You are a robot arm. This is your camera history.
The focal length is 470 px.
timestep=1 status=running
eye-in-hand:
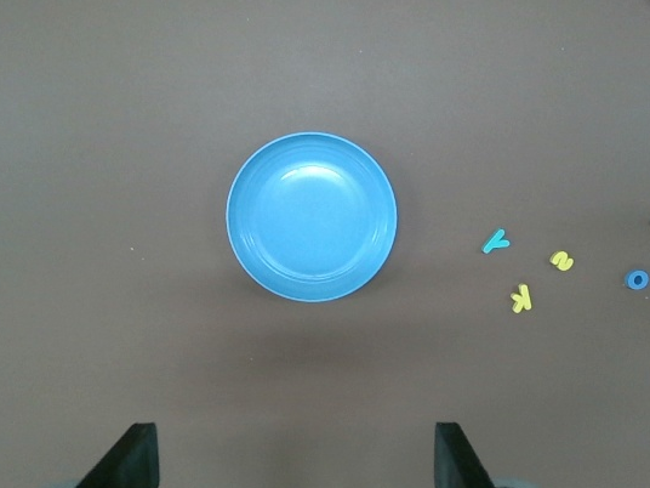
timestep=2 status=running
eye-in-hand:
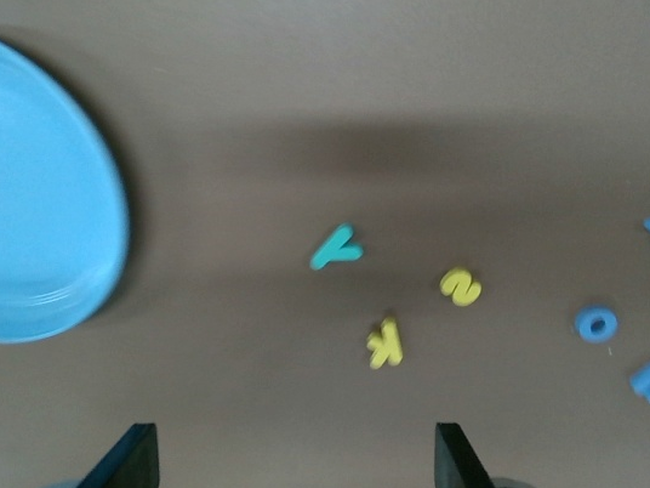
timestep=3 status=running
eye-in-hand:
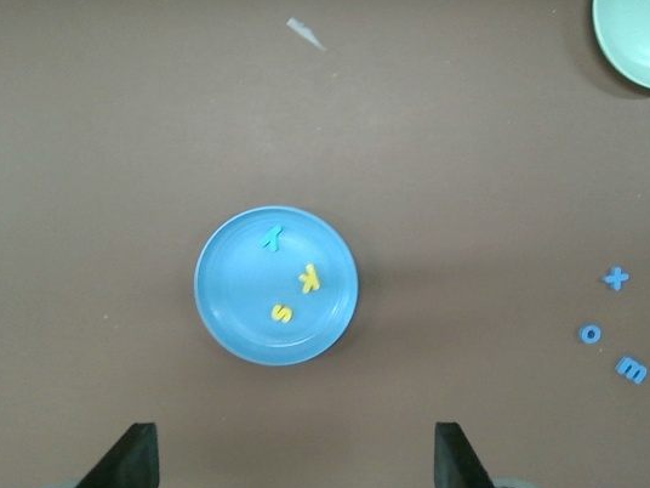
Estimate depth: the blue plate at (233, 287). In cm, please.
Depth: 58.9 cm.
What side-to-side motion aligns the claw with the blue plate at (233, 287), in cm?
Roughly 10.8 cm to the left for the blue plate at (233, 287).
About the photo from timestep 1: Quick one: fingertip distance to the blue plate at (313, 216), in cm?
I'd put it at 41.4 cm.
